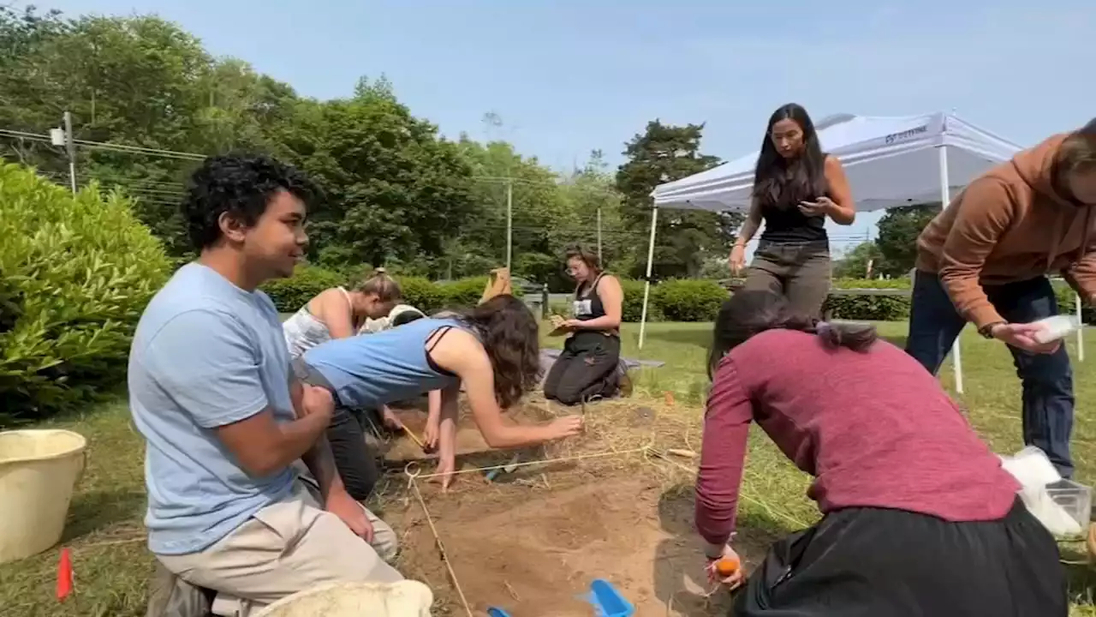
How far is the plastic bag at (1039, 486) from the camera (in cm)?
206.6
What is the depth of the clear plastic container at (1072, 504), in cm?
214.5
